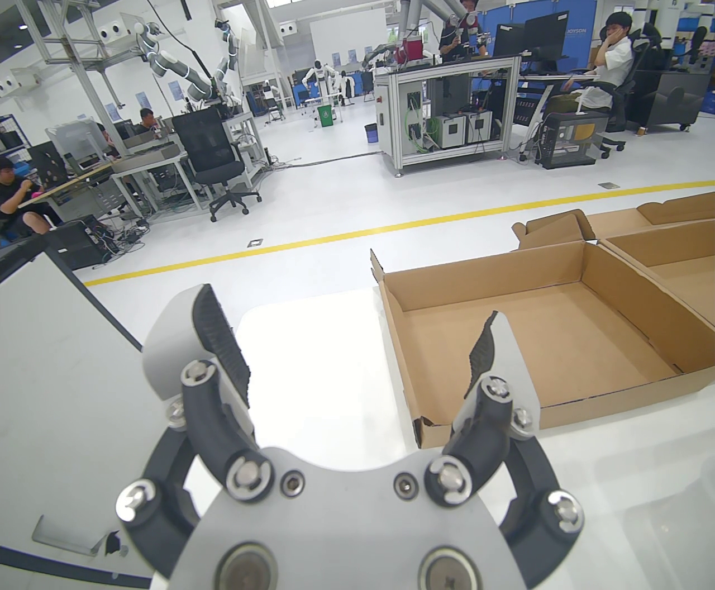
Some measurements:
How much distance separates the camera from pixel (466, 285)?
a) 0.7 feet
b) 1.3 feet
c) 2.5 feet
b)
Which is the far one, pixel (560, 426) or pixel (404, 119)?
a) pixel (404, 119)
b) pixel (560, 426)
a)
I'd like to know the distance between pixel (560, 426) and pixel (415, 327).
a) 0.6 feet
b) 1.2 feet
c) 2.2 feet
a)
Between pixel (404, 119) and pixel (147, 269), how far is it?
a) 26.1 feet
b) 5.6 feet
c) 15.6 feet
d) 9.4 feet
d)
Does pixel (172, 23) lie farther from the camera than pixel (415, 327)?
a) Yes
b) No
a)
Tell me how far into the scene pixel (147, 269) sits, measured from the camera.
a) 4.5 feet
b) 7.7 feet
b)
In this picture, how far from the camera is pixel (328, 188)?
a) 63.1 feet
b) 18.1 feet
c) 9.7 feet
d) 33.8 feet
c)
